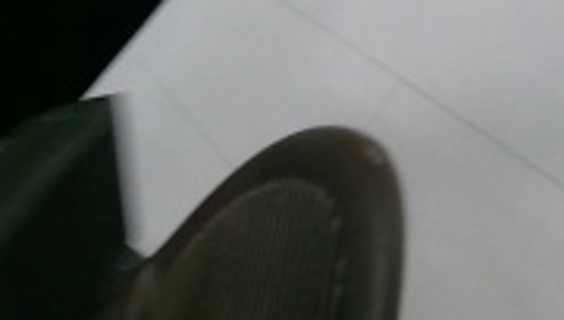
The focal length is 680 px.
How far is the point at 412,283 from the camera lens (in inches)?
11.05

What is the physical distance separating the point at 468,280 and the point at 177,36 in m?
0.298

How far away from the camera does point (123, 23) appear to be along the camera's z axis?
3.770ft

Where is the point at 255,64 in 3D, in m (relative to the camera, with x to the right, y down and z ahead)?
(-0.015, -0.058, 0.413)

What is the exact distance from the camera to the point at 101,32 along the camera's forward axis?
1140mm

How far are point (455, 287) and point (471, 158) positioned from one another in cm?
5.5

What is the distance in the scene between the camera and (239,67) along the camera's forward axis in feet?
1.389

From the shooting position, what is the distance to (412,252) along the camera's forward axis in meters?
0.286

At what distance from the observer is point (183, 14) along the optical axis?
1.625 ft

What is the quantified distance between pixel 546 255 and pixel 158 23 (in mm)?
352

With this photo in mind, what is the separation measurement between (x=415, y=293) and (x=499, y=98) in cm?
9.0

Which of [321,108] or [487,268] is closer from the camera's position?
[487,268]

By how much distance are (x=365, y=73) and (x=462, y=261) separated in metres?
0.120

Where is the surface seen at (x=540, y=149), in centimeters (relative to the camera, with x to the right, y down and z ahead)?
(10.4, -0.4, 26.5)

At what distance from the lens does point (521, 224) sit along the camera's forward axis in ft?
0.848

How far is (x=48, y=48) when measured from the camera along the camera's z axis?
1115 millimetres

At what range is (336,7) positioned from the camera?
386 mm

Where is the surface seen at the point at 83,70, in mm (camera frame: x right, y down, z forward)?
(-327, -150, 1160)
